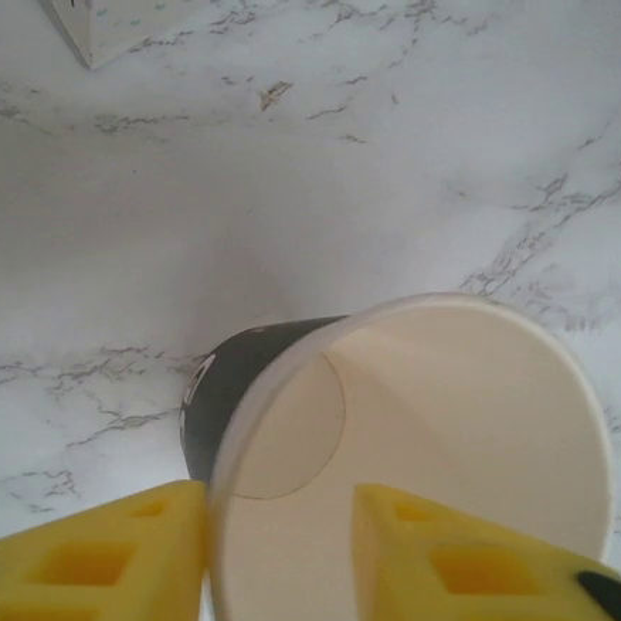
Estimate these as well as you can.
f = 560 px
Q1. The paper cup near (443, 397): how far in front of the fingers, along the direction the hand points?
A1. around 5.7 centimetres

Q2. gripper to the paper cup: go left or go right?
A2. right

